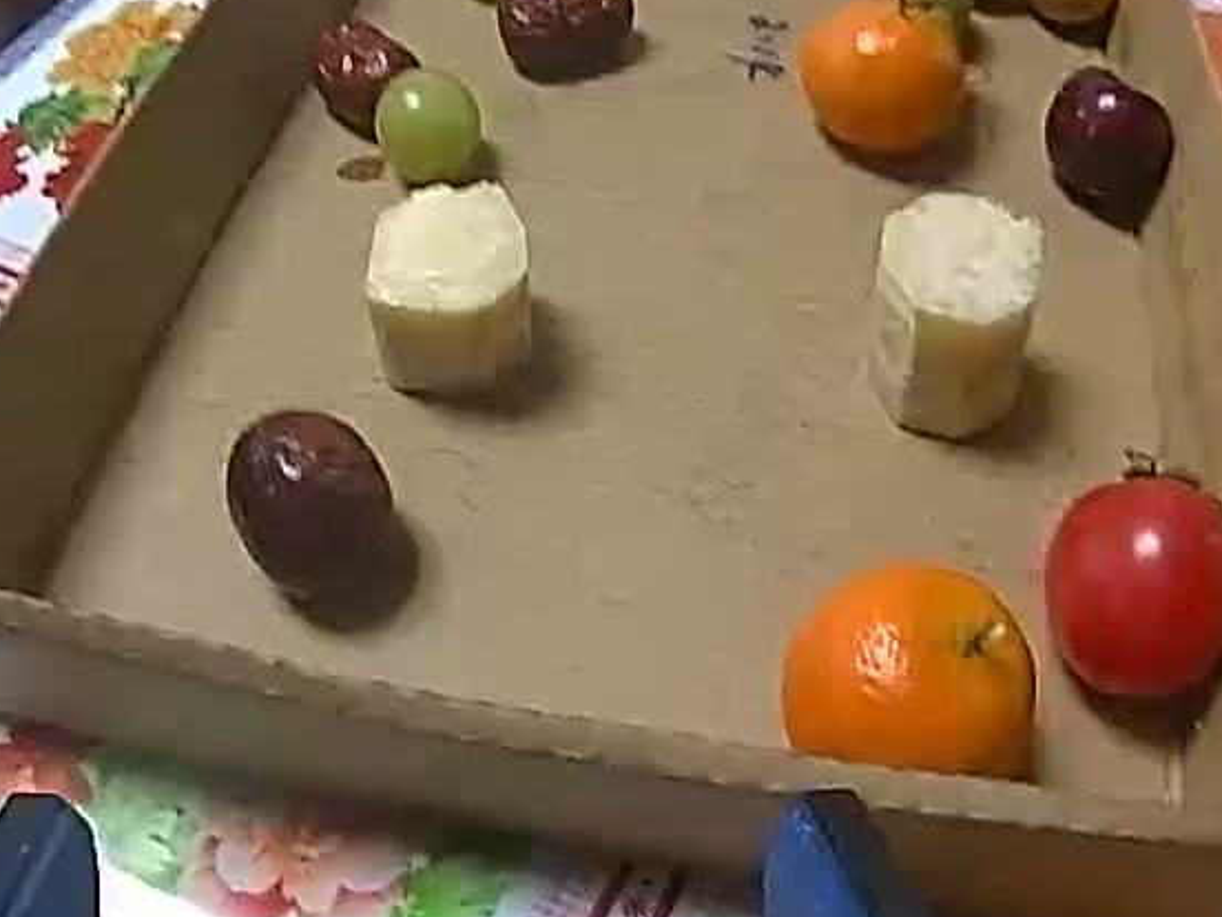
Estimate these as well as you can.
Operator: Told to pick the object farther right in the photo, which should the robot choose: the round brown fruit at pixel (304, 483) or the tomato at pixel (1141, 574)?
Robot: The tomato
Operator: For someone standing across from the camera and looking straight back at it, is the round brown fruit at pixel (304, 483) to the right or left of the tomato at pixel (1141, 574)?
Robot: Right
